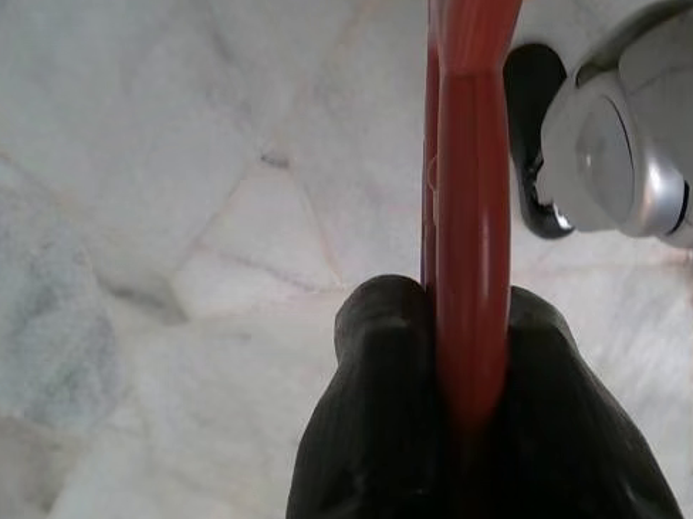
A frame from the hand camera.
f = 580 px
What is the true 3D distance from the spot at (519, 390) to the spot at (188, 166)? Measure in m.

Best guess: 0.649 m.

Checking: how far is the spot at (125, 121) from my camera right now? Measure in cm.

Approximately 66.8 cm.

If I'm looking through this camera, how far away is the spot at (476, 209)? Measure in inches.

Roughly 2.4 in from the viewpoint.

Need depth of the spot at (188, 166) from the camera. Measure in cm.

Depth: 66.9 cm.

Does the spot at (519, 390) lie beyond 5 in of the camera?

No.

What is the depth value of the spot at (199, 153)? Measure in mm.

Somewhere near 661 mm.

